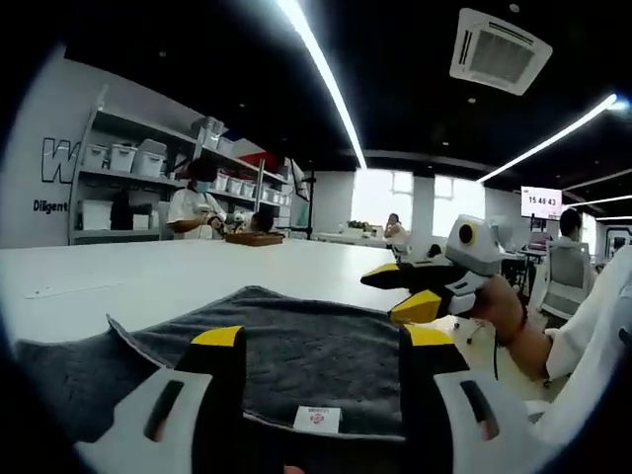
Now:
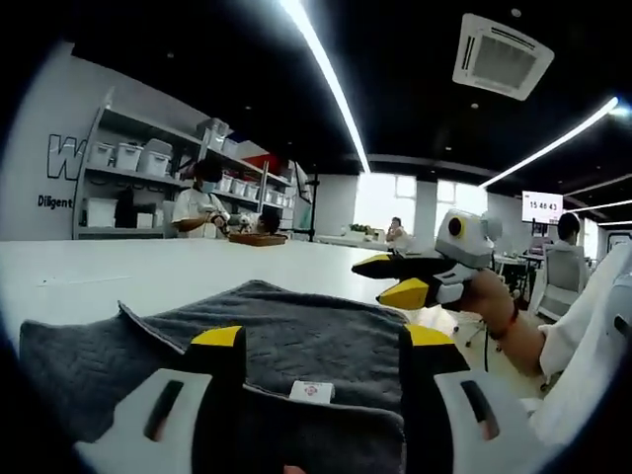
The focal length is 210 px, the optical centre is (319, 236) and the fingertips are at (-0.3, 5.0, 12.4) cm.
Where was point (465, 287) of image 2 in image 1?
[477, 297]
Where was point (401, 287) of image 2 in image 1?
[413, 301]
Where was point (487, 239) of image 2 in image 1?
[498, 245]
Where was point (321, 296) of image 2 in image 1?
[322, 302]
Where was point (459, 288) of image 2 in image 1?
[472, 298]
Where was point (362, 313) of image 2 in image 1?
[366, 320]
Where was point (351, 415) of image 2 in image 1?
[362, 443]
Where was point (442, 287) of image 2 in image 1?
[455, 298]
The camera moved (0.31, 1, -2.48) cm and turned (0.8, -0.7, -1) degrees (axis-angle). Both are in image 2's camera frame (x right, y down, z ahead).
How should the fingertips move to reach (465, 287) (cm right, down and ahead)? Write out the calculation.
Same point in image 1: (477, 297)
Lens distortion: too large to triangulate
Depth ≈ 18.8 cm
Right of the camera ≈ 16.4 cm
Down from the camera ≈ 5.8 cm
From the fingertips = (right, down, depth) − fingertips = (16.4, 5.8, 18.8) − (-0.3, 5.0, 12.4) = (16.7, 0.8, 6.4) cm
Between the fingers? no
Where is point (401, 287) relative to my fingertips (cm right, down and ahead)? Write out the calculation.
Same point in image 1: (413, 301)
Lens distortion: too large to triangulate
Depth ≈ 17.6 cm
Right of the camera ≈ 7.5 cm
Down from the camera ≈ 4.7 cm
From the fingertips = (right, down, depth) − fingertips = (7.5, 4.7, 17.6) − (-0.3, 5.0, 12.4) = (7.8, -0.3, 5.2) cm
Between the fingers? no
